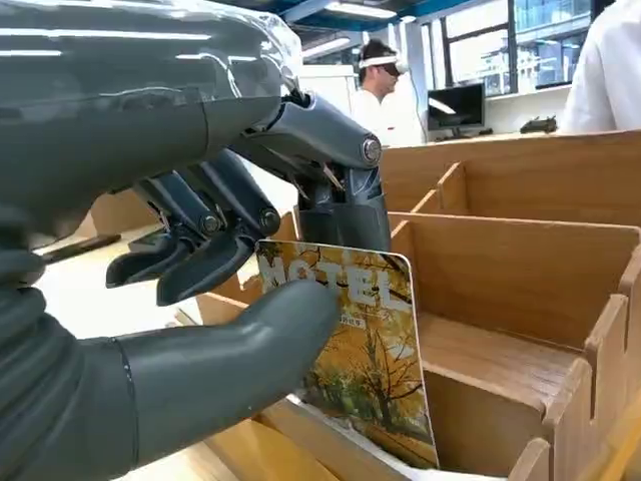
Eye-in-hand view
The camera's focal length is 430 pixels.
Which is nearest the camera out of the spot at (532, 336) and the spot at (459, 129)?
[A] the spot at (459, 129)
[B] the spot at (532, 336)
[B] the spot at (532, 336)
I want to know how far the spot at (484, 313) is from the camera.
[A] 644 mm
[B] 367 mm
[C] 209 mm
[C] 209 mm
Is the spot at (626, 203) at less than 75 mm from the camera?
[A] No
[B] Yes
[A] No
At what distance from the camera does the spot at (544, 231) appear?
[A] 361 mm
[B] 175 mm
[B] 175 mm
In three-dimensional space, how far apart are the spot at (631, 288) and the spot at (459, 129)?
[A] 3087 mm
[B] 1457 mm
[A] 3087 mm
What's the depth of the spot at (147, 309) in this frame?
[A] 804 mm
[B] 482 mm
[B] 482 mm
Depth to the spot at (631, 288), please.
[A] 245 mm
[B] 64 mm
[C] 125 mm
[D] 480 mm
[C] 125 mm
